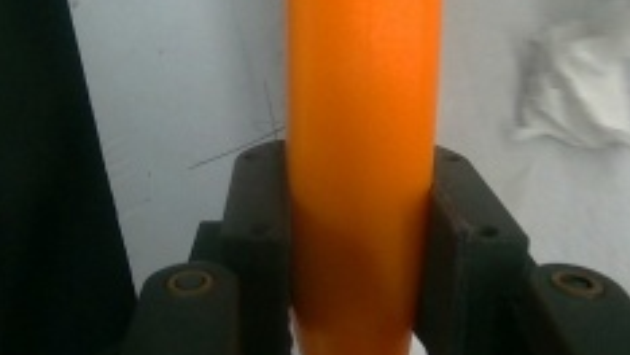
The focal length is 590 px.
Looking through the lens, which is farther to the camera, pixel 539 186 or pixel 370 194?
pixel 539 186

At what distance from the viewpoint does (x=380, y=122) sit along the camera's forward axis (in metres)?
0.083

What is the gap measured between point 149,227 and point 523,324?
0.122 metres

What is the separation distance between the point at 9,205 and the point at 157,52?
66 millimetres

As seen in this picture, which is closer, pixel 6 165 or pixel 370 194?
pixel 370 194

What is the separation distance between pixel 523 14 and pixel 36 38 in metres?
0.142

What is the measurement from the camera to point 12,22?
174 mm

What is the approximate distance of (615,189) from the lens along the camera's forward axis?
159 millimetres

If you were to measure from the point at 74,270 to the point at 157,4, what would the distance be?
8.3cm

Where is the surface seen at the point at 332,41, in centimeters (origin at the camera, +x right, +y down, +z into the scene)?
(0.2, -1.9, 8.0)

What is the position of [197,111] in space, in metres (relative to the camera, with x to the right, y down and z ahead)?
(-0.034, -0.019, 0.168)

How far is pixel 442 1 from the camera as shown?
0.531 ft

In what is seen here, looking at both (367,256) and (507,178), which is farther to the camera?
(507,178)

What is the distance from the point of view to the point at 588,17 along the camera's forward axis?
0.519 feet

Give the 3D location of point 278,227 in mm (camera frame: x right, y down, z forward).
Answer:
(-5, 7, 79)

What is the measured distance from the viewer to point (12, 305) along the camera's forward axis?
17.7cm

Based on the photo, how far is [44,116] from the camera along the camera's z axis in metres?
0.174

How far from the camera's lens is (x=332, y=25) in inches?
3.14

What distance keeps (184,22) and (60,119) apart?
0.048 meters

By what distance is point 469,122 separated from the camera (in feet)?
0.529
